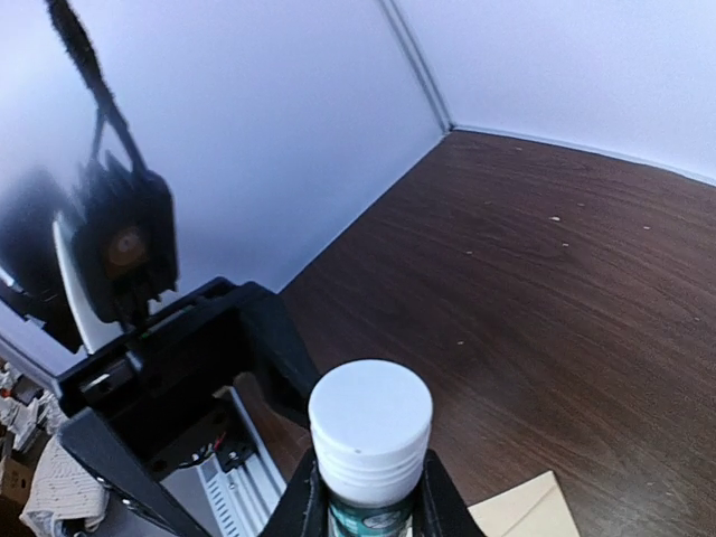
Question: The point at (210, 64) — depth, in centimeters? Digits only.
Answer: 54.0

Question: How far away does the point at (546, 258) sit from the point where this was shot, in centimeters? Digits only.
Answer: 47.3

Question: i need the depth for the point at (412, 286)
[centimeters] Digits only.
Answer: 56.1

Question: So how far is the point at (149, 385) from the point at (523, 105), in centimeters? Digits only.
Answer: 74.0

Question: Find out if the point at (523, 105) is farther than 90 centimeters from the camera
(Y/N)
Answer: N

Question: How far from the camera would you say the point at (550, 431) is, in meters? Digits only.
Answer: 0.331

